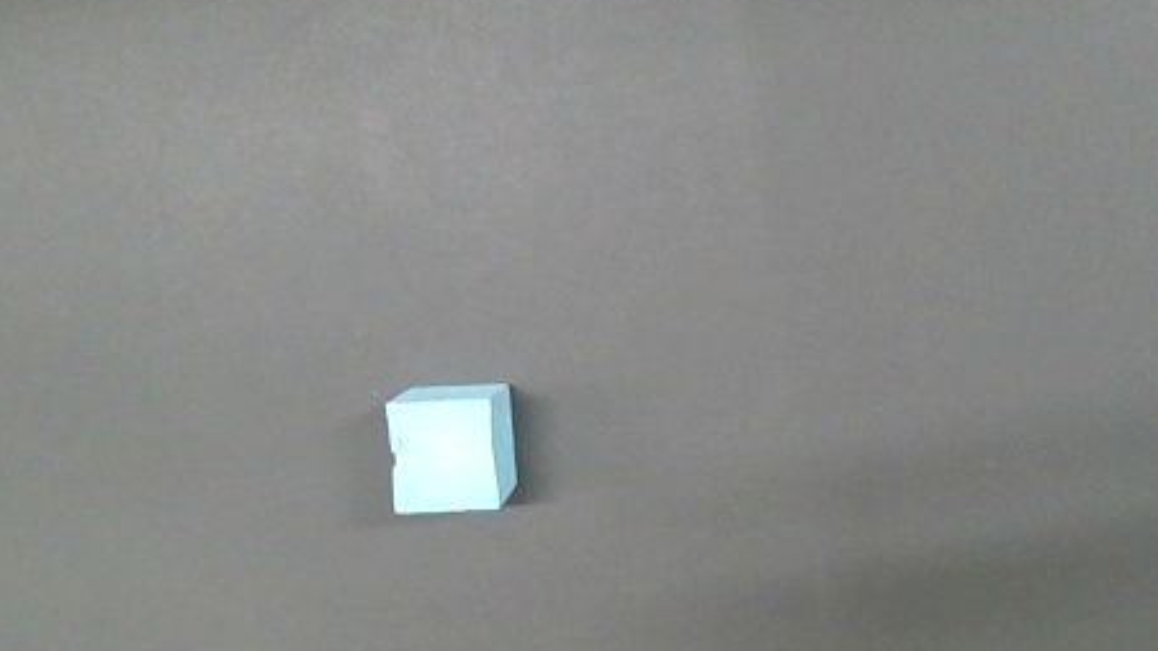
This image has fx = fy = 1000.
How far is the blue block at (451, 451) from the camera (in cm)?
54.5
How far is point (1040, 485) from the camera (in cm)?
59.8
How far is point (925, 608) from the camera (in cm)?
61.6
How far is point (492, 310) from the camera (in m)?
0.580
